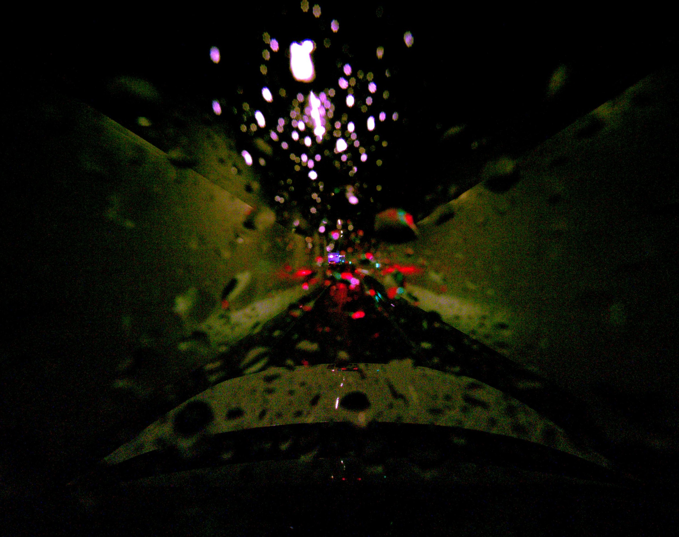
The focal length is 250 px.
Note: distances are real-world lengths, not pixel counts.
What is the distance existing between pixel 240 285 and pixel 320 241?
1696 centimetres

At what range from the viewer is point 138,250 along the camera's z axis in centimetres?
284

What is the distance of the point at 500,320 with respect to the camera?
13.9ft

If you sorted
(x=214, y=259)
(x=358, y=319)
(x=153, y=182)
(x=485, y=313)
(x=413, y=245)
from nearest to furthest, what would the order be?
(x=153, y=182), (x=214, y=259), (x=485, y=313), (x=358, y=319), (x=413, y=245)

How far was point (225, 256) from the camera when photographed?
15.9 ft

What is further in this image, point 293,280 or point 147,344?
point 293,280

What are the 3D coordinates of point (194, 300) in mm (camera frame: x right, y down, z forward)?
(-2258, 503, 3830)

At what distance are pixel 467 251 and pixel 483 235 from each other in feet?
2.27

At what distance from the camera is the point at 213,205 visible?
4470 millimetres

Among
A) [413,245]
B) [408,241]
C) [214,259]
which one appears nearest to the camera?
[214,259]

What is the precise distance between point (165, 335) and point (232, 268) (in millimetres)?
2076

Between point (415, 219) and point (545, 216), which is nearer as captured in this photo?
point (545, 216)

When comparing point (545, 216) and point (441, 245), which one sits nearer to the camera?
point (545, 216)

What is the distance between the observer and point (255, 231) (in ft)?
21.3

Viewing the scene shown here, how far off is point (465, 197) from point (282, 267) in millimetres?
6180

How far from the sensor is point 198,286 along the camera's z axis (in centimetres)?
396

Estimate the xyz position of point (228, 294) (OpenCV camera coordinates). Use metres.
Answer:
(-2.24, 0.52, 4.92)

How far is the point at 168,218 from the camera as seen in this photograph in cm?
335

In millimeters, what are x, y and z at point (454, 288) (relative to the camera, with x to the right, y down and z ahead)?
(2630, 497, 6054)

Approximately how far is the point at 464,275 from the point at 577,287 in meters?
2.77

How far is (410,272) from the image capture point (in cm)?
1016

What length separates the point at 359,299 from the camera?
468 inches

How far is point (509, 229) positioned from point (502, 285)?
907 millimetres
